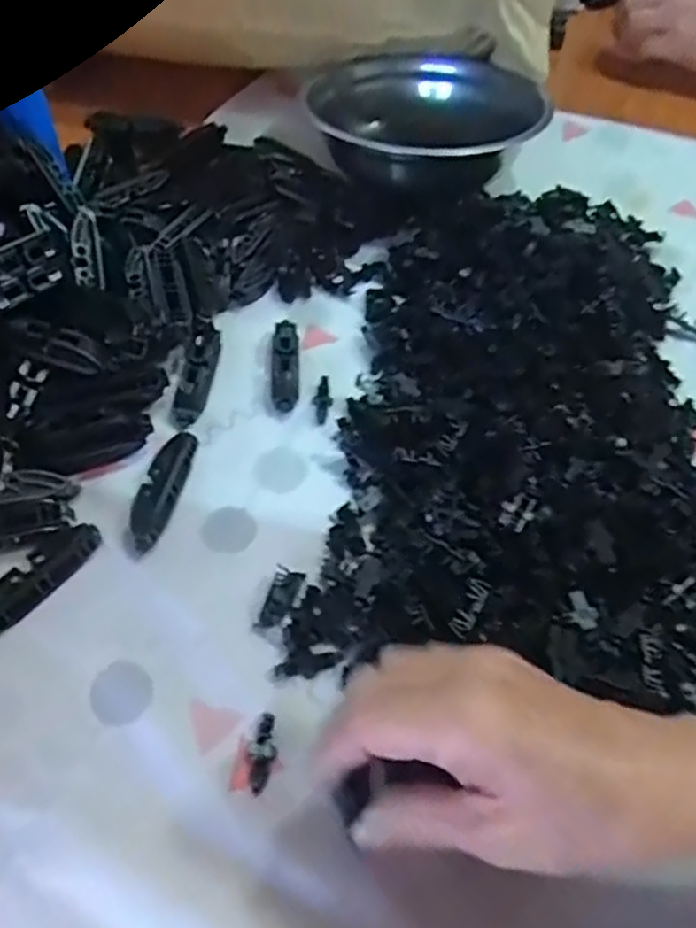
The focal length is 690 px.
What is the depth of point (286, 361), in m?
0.47
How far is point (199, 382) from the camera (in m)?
0.46
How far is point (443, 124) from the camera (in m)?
0.56
